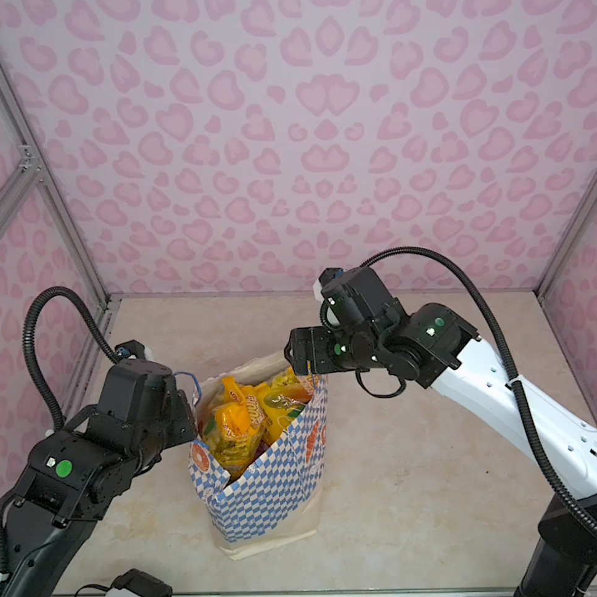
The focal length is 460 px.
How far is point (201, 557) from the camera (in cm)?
82.0
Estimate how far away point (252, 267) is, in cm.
120.0
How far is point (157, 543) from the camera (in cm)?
83.6
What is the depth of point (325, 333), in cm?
63.4
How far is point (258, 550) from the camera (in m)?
0.82
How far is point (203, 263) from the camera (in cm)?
118.3
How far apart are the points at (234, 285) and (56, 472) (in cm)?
86.3
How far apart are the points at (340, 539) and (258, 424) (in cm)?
28.5
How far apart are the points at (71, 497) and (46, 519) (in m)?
0.03
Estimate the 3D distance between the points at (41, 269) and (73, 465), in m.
0.73
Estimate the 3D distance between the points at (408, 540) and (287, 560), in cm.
22.3
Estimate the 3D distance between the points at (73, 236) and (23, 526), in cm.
83.0
